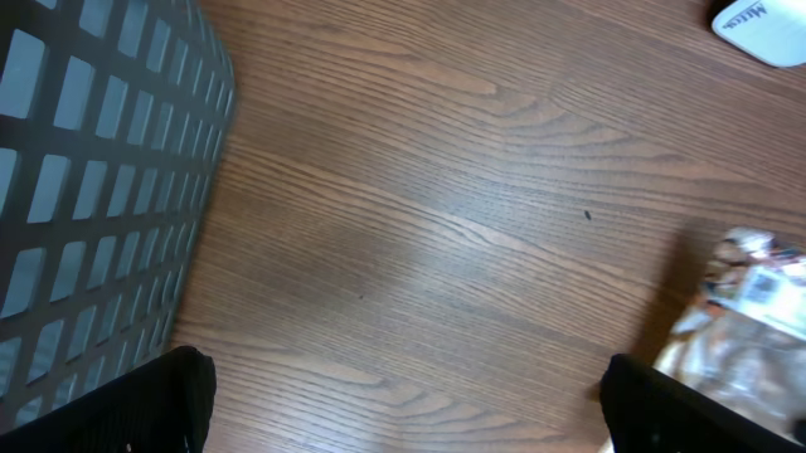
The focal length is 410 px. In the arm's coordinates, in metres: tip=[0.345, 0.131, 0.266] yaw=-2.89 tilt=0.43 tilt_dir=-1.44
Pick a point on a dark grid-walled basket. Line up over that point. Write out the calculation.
Dark grid-walled basket: pixel (119, 86)
Spot straight below the gripper: (385, 255)
Offset right in the picture ≈ -0.122 m
Offset up in the picture ≈ 0.093 m
Picture right, in the arm's axes = (cos(yaw), sin(yaw)) = (cos(-2.89), sin(-2.89)) = (-0.969, -0.249)
Picture up, in the arm's axes = (-sin(yaw), cos(yaw)) = (0.249, -0.969)
Move = offset right · picture right + offset up · picture up = -0.122 · (-0.969, -0.249) + 0.093 · (0.249, -0.969) = (0.141, -0.060) m
New position = tip + move = (0.345, 0.131) + (0.141, -0.060) = (0.486, 0.071) m
Length of the move = √(0.141² + (-0.060)²) = 0.153 m
Already lined up (within 0.02 m)? 0.153 ≥ 0.02, so no
